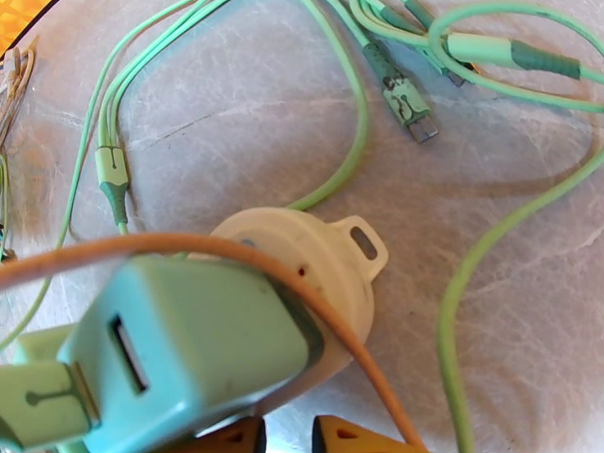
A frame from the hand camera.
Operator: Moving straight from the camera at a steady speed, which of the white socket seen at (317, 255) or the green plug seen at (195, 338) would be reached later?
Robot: The white socket
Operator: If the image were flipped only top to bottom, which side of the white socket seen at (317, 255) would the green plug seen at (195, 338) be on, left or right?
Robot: Left
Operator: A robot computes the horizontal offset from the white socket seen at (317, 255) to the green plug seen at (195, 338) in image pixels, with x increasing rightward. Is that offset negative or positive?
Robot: Negative
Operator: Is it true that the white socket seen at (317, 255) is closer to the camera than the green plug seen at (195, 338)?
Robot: No
